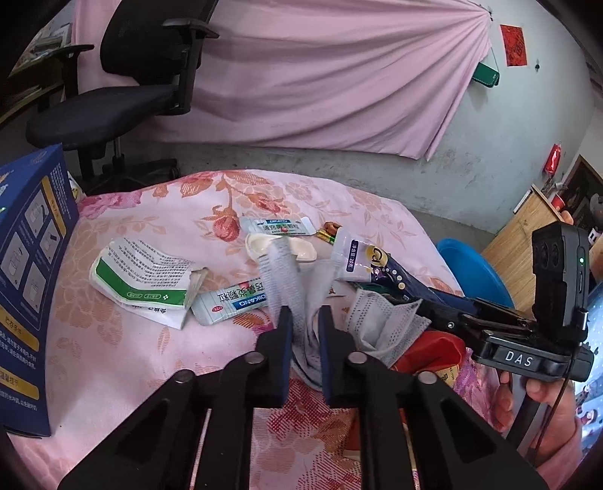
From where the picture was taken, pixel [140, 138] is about 700 millimeters away.
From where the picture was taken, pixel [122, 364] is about 86 millimeters away.
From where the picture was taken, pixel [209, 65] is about 590 millimeters away.
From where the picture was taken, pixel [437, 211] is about 1608 millimeters away.
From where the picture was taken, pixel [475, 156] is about 1218 millimeters away.
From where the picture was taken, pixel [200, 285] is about 138 millimeters away.
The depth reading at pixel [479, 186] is 1464 millimeters.
